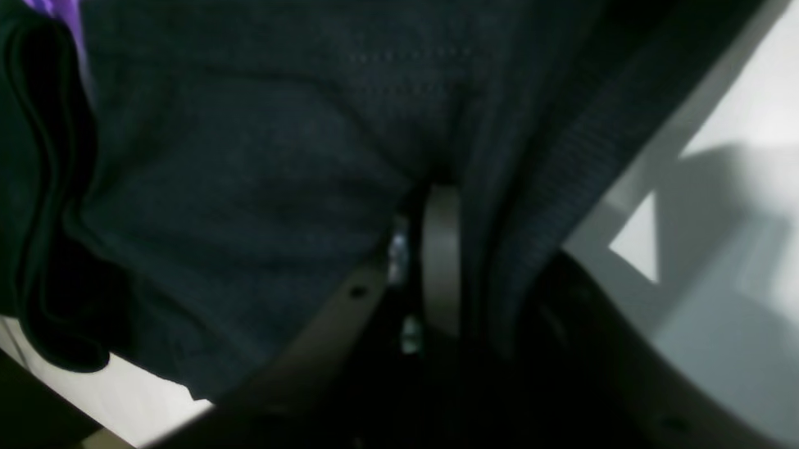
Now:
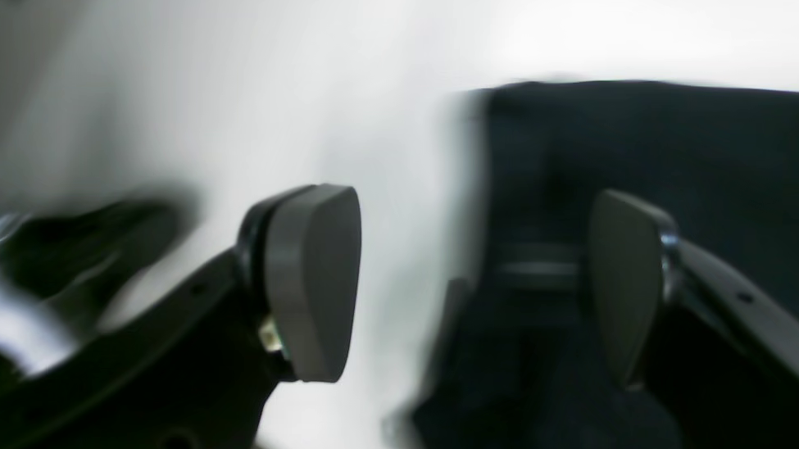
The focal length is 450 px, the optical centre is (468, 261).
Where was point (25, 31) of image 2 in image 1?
out of view
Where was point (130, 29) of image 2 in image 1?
out of view
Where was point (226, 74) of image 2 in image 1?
out of view
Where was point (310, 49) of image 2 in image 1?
out of view
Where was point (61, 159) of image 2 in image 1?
out of view
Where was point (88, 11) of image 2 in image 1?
out of view
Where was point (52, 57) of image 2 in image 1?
out of view
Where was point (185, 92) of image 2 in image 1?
out of view
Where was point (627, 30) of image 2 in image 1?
out of view
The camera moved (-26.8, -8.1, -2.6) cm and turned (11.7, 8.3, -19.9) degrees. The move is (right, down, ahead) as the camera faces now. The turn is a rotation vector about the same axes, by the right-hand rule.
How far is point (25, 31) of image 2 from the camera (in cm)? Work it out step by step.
In image 1: out of view, so can't triangulate
Depth ≈ 48.1 cm
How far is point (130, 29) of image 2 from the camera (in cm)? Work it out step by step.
In image 1: out of view, so can't triangulate
Depth ≈ 39.6 cm
